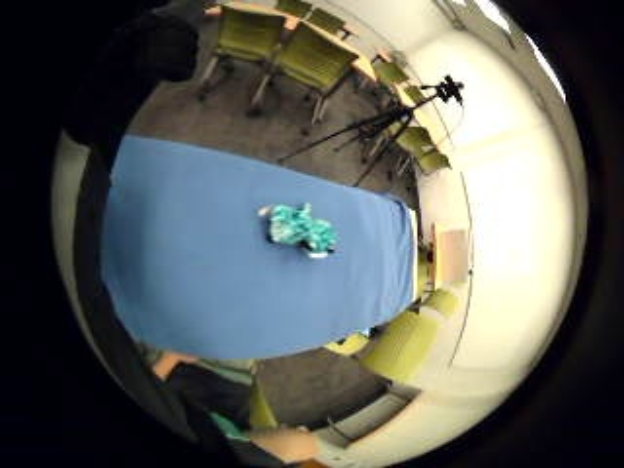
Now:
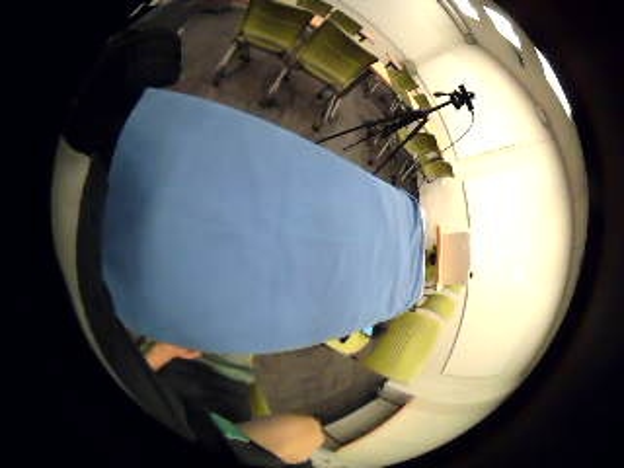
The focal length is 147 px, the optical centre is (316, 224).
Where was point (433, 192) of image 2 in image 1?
[432, 185]
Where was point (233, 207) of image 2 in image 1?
[209, 247]
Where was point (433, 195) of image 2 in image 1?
[432, 189]
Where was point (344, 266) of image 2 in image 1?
[319, 285]
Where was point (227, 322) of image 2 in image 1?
[217, 338]
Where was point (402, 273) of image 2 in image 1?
[389, 282]
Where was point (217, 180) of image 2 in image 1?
[193, 225]
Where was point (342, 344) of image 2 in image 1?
[340, 346]
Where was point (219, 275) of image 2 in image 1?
[206, 303]
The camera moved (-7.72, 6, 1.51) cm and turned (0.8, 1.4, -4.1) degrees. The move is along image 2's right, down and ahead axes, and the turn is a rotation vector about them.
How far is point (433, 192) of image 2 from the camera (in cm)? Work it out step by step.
Match in image 1: (432, 185)
Lens distortion: too large to triangulate
Depth by eye ≈ 223.4 cm
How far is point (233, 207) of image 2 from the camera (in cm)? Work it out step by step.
Match in image 1: (209, 247)
Lens distortion: too large to triangulate
Depth by eye ≈ 21.8 cm
